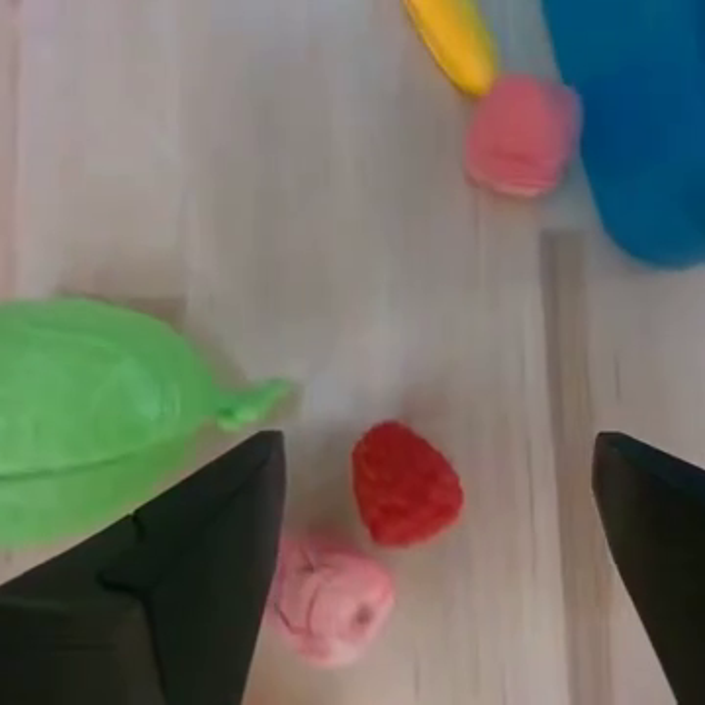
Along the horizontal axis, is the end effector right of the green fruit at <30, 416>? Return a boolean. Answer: true
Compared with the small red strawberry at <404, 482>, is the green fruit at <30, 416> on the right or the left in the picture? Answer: left
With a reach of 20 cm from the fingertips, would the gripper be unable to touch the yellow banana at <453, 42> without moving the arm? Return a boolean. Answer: false
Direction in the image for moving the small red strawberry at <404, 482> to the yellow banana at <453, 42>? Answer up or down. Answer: up
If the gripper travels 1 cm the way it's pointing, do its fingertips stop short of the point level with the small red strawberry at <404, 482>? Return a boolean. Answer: true
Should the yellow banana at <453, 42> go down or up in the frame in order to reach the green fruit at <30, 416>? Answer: down
